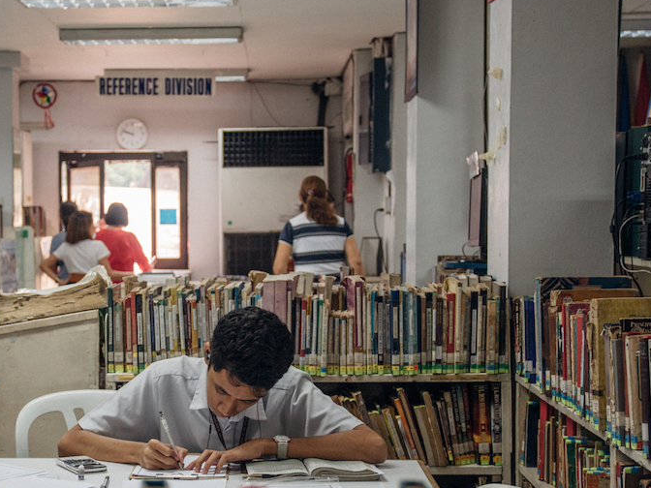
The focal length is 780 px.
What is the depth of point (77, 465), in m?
2.29
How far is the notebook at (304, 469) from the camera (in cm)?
219.7
